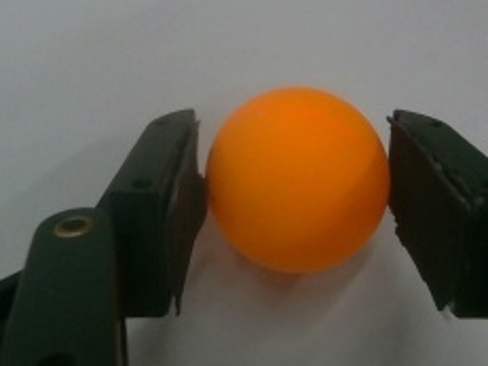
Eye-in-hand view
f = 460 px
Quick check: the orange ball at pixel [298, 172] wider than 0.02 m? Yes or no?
Yes

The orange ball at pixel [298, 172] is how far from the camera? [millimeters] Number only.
78

